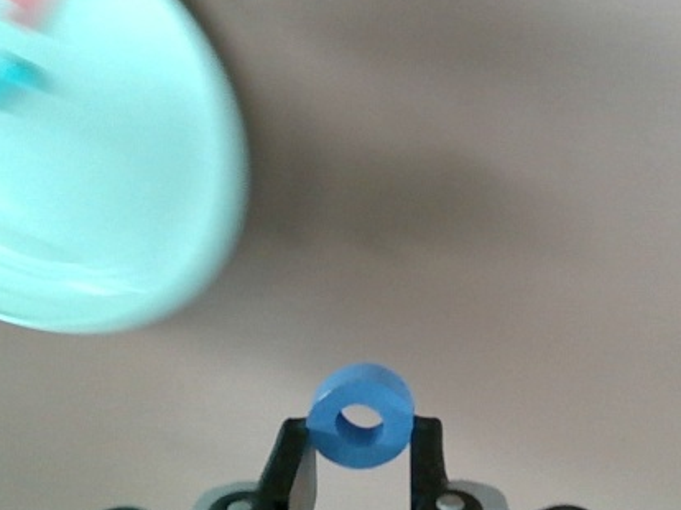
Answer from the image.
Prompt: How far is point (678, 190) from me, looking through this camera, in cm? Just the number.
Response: 25.8

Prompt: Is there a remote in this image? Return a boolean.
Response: false

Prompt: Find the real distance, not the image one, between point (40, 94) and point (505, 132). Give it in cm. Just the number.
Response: 20.0

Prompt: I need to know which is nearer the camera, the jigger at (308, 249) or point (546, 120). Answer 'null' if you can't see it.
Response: null

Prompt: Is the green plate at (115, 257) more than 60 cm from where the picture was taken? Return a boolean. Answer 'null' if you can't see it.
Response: false

